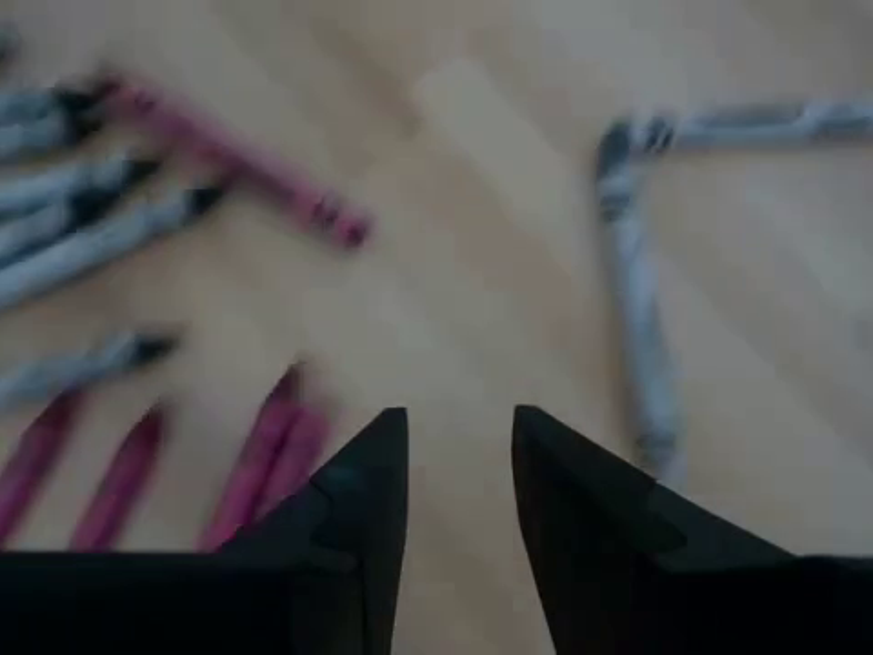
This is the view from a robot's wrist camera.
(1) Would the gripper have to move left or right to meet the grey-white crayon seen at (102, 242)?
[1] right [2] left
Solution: [2]
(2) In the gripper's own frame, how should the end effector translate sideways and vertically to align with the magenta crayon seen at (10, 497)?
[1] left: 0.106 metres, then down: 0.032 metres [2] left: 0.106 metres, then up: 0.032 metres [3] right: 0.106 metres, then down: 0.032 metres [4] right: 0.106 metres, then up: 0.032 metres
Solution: [1]
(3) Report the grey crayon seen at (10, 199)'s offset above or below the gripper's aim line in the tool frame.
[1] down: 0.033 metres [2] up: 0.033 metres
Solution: [2]
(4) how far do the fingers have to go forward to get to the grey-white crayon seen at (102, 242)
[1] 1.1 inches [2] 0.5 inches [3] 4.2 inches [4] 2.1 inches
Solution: [4]
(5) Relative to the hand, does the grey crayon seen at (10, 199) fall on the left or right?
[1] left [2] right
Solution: [1]
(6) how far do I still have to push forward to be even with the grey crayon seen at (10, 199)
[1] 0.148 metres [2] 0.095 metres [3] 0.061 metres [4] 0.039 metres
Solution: [3]
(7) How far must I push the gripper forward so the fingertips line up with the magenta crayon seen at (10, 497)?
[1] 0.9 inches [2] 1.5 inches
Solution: [1]
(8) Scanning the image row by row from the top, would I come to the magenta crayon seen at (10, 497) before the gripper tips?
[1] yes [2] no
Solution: [2]
